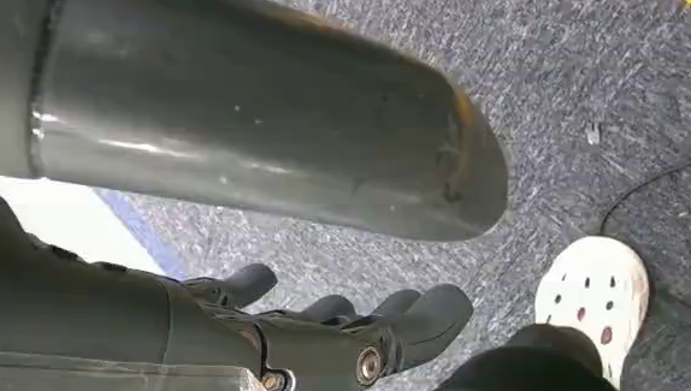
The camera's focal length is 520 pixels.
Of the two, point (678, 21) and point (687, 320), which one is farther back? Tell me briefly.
Probably point (687, 320).
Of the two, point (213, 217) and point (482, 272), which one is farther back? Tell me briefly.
Probably point (213, 217).
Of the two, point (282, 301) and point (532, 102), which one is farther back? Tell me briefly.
Probably point (282, 301).
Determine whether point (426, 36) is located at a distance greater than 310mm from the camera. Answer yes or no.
yes
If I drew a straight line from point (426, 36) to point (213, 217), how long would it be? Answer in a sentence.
It comes to 675mm.
